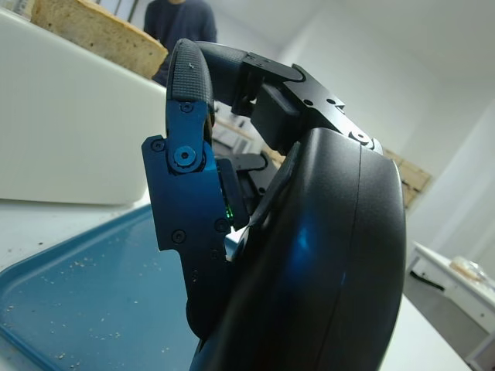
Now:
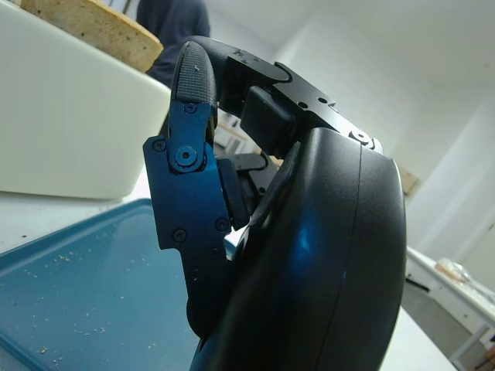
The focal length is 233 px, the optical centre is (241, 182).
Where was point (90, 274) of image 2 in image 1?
[105, 280]
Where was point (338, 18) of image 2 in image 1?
[344, 14]
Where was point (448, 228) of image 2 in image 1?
[463, 225]
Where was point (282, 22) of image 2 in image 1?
[287, 21]
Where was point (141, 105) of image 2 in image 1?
[150, 112]
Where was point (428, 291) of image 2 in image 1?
[443, 290]
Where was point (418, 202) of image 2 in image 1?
[431, 199]
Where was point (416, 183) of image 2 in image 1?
[429, 180]
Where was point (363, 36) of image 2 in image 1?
[371, 31]
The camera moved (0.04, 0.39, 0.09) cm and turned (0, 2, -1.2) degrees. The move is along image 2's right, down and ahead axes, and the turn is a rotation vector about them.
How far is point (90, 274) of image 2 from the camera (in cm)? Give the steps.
Same point in image 1: (105, 280)
Lens distortion: small
Corrected for the turn = (105, 280) rotated by (0, -2, 1.2) degrees = (92, 279)
Shift in y = 279 - 274 = 5 px, too small to triangulate
Depth by eye ~ 19.3 cm
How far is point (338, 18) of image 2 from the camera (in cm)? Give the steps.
Same point in image 1: (344, 14)
Lens distortion: small
Corrected for the turn = (344, 14) rotated by (0, -2, 1.2) degrees = (338, 19)
Shift in y = 19 - 18 = 1 px, too small to triangulate
Depth by eye ~ 300.3 cm
